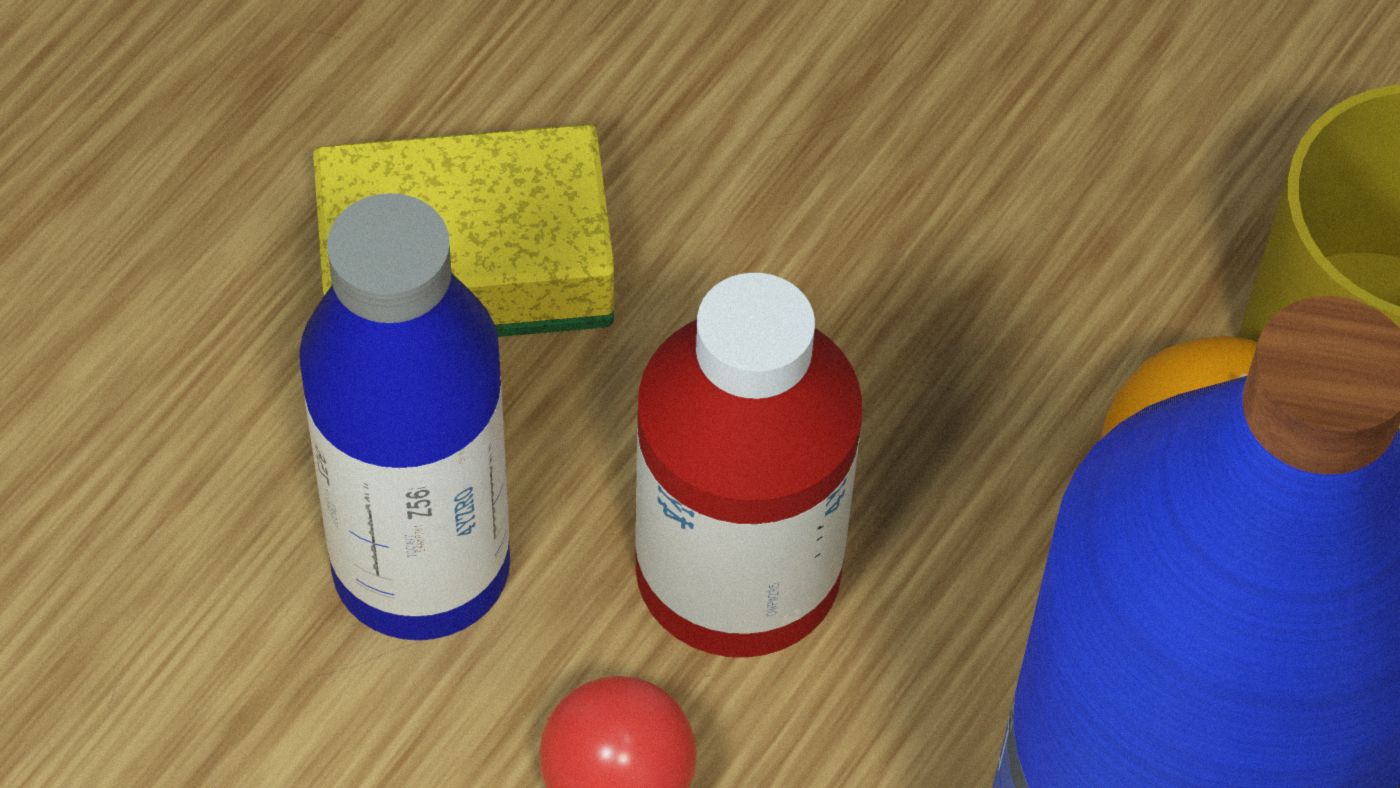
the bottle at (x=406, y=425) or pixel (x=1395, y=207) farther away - Pixel (x=1395, y=207).
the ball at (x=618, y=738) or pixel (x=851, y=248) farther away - Pixel (x=851, y=248).
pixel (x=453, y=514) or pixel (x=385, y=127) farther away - Pixel (x=385, y=127).
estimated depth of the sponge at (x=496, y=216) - 95.9 centimeters.
